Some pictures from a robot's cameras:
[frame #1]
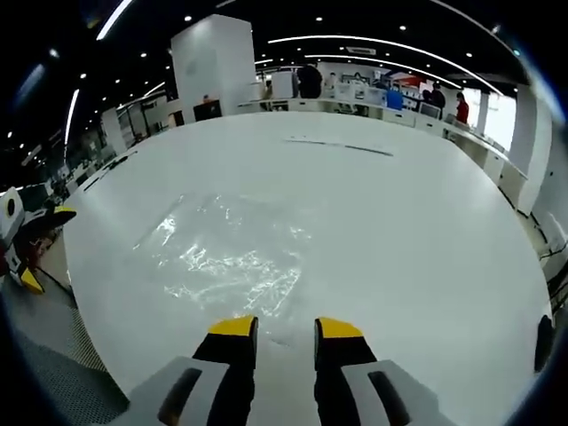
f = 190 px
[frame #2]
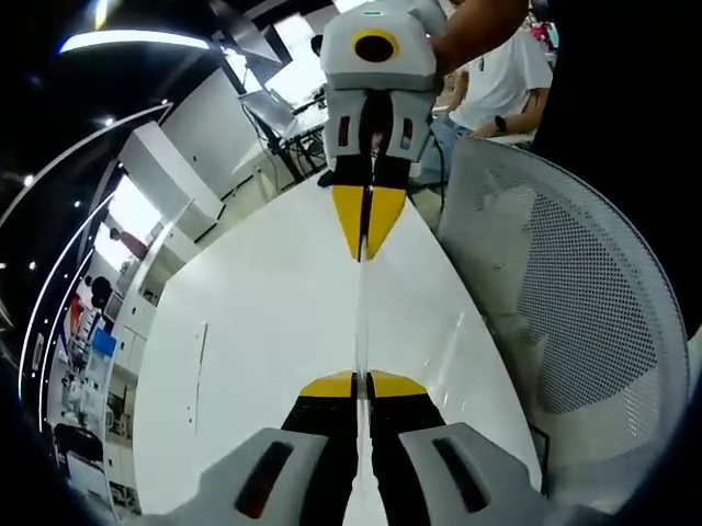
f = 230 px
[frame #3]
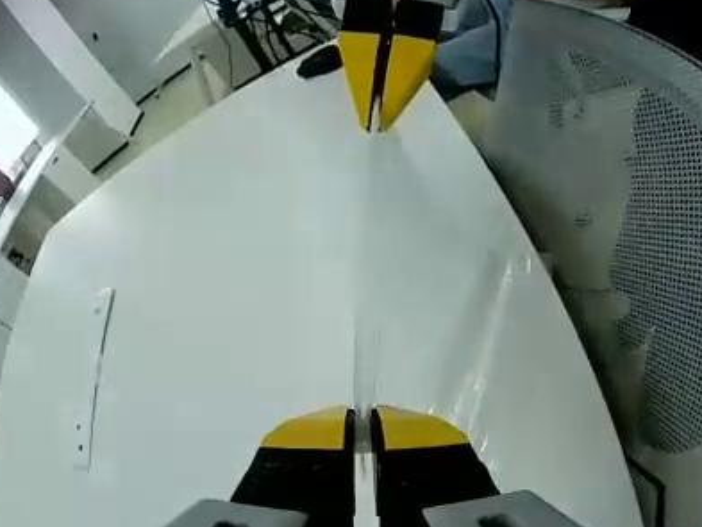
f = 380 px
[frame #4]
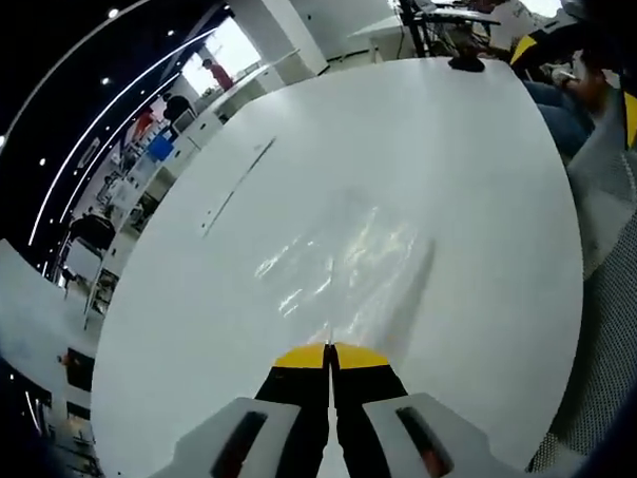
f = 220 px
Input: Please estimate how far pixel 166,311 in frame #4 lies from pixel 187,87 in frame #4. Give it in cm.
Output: 644.7
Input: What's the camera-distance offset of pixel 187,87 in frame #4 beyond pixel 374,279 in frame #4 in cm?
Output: 389.9
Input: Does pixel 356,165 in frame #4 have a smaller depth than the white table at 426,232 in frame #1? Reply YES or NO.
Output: NO
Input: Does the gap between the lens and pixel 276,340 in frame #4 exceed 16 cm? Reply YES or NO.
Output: YES
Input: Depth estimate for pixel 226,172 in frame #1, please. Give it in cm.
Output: 35.2
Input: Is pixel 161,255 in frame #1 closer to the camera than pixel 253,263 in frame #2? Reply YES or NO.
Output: YES
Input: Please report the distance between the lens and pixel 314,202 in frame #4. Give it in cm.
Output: 32.0
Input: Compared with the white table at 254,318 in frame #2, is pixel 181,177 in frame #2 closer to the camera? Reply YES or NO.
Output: NO
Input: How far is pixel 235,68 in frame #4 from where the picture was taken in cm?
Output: 402.0
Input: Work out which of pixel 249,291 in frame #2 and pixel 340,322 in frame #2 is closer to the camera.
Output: pixel 340,322 in frame #2
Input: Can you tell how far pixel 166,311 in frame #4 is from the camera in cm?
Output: 37.5
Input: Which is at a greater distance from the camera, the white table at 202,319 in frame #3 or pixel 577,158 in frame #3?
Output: white table at 202,319 in frame #3
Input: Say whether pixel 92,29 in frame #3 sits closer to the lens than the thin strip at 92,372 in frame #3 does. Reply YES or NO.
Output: NO
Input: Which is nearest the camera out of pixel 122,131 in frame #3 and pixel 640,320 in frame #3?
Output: pixel 640,320 in frame #3
